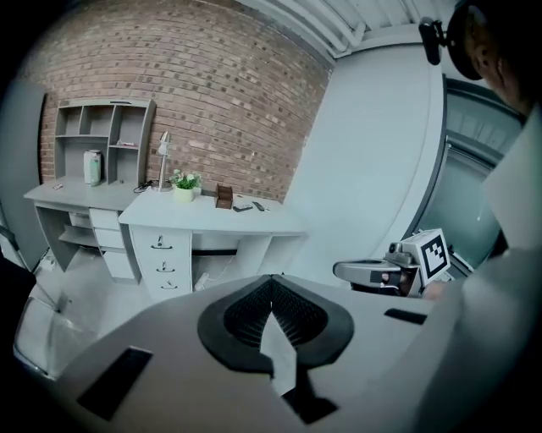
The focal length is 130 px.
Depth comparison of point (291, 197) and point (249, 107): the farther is point (291, 197).
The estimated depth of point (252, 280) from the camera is 9.7 cm.
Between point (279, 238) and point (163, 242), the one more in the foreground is point (163, 242).
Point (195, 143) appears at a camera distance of 83.1 cm.
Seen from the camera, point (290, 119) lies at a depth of 106.9 cm.
